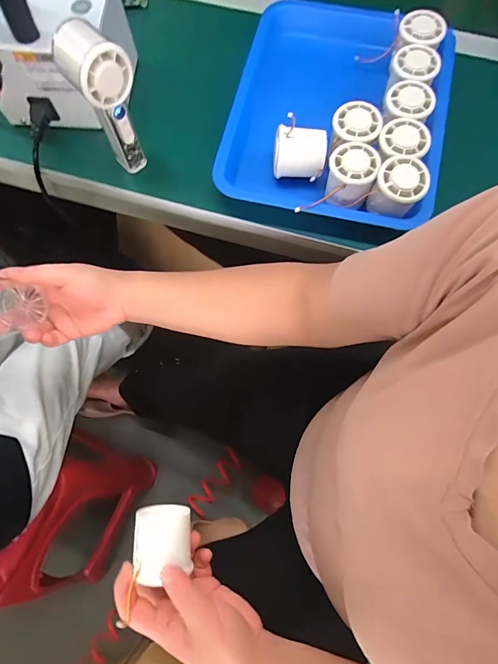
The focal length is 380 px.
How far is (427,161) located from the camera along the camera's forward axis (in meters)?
0.44

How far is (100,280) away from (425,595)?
40.4 centimetres

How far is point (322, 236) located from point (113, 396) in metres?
0.78

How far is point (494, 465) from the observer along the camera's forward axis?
0.754ft

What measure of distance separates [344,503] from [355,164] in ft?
1.18

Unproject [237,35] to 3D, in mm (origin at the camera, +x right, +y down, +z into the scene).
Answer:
(-18, -444, 618)

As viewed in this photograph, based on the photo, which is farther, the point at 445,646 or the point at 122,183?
the point at 122,183

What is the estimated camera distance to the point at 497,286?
235mm

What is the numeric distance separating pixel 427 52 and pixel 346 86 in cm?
11.2

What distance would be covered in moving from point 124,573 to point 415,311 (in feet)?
1.10

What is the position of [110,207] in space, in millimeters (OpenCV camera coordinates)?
(-197, -174, 563)

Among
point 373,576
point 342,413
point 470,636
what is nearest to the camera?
point 470,636

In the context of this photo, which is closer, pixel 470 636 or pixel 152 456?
pixel 470 636

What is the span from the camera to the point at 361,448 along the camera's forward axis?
0.32 m

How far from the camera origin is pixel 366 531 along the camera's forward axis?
27.9 cm

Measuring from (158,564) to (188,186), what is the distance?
1.433 feet

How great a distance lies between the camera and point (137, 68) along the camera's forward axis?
0.58 metres

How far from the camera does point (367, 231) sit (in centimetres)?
46.1

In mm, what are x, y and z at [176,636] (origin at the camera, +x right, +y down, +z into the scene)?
(-64, 271, 320)

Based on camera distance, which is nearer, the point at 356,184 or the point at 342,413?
the point at 342,413

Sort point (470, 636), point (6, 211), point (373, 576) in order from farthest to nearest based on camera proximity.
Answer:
point (6, 211)
point (373, 576)
point (470, 636)

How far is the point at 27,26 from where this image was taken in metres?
0.45

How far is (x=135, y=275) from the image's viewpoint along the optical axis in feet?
1.49
